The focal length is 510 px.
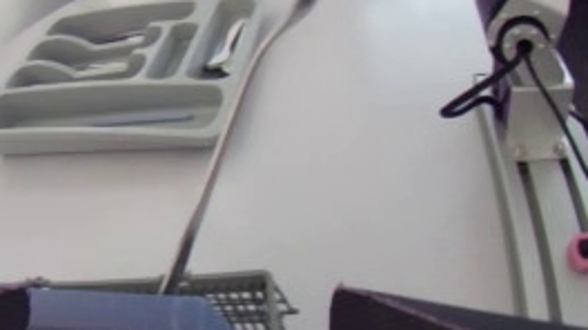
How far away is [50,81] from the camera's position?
0.661 meters

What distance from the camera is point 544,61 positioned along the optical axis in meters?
0.351

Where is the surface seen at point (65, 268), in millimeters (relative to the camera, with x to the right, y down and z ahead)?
(-221, 103, 452)

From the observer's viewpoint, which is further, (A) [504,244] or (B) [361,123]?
(B) [361,123]

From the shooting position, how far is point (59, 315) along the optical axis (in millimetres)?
174

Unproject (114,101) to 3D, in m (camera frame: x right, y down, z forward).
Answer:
(-0.218, -0.079, 0.590)

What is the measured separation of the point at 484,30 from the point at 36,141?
0.505 m

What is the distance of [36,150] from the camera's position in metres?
0.574

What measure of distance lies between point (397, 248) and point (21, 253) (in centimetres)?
38.1

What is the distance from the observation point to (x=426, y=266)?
0.395 meters

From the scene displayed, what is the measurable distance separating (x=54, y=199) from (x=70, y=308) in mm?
396

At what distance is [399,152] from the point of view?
1.580ft

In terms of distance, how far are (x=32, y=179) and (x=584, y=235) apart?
583mm

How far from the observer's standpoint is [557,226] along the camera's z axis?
35.2 centimetres

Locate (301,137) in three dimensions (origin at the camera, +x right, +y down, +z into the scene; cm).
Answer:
(0.8, -2.8, 51.9)

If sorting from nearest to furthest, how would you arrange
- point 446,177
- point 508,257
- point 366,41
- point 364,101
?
point 508,257 → point 446,177 → point 364,101 → point 366,41

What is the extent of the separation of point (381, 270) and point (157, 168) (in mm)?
266

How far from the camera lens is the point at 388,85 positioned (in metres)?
0.551

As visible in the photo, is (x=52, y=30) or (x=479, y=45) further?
(x=52, y=30)

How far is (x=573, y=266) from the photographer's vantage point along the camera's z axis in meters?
0.325

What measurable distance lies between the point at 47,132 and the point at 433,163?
0.418 m

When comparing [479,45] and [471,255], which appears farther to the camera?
[479,45]

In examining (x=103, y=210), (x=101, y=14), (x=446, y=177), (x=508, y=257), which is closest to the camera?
(x=508, y=257)
